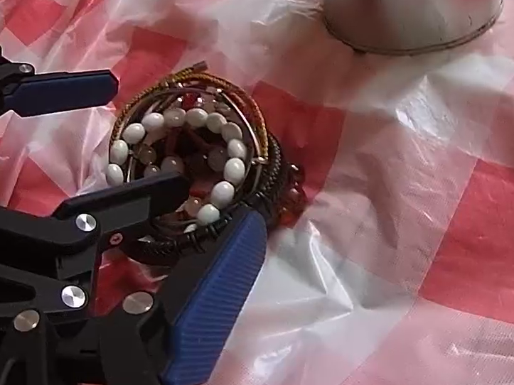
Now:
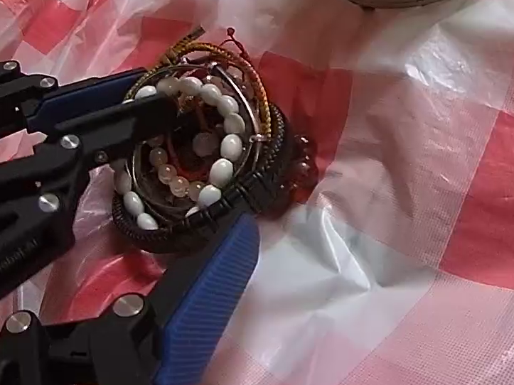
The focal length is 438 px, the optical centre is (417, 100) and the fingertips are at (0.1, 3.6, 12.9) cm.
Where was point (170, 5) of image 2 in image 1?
[167, 20]
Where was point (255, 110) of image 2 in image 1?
[252, 137]
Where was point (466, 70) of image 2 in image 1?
[449, 120]
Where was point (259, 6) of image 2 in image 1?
[256, 35]
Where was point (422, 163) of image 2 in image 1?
[407, 201]
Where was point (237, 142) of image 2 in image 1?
[240, 166]
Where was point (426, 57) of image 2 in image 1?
[415, 106]
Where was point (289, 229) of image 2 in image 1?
[277, 250]
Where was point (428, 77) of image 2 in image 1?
[416, 124]
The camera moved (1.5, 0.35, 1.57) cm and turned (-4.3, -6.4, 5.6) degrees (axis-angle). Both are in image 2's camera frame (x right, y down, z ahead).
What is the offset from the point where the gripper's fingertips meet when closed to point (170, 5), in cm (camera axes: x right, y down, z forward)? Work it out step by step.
Same point in image 1: (167, 20)
Lens distortion: large, but it has little effect on this depth
With the camera's turn undone = (167, 20) rotated by (4.3, 6.4, -5.6) degrees = (217, 13)
Disparity in x = 217 − 170 = 47 px
Pixels from centre = 217 − 417 = -200 px
Depth = (focal length × move right − pixels from centre × move ahead) ÷ disparity = (438 × 1.5 − (-200) × 1.57) ÷ 47 = (657 − (-314)) ÷ 47 = 971 ÷ 47 = 20.7 cm
Right of the camera ≈ -13.4 cm
Down from the camera ≈ -5.2 cm
From the fingertips = (right, down, depth) − fingertips = (-13.4, -5.2, 20.7) − (0.1, 3.6, 12.9) = (-13.5, -8.8, 7.8) cm
Between the fingers? no
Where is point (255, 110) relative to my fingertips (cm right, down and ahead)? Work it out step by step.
Same point in image 1: (252, 137)
Lens distortion: small
With the camera's turn undone = (252, 137) rotated by (4.3, 6.4, -5.6) degrees = (309, 116)
Disparity in x = 309 − 255 = 54 px
Pixels from centre = 309 − 417 = -108 px
Depth = (focal length × move right − pixels from centre × move ahead) ÷ disparity = (438 × 1.5 − (-108) × 1.57) ÷ 54 = (657 − (-169.56)) ÷ 54 = 826.56 ÷ 54 = 15.3 cm
Right of the camera ≈ -5.9 cm
Down from the camera ≈ 0.4 cm
From the fingertips = (right, down, depth) − fingertips = (-5.9, 0.4, 15.3) − (0.1, 3.6, 12.9) = (-6.0, -3.2, 2.4) cm
Between the fingers? no
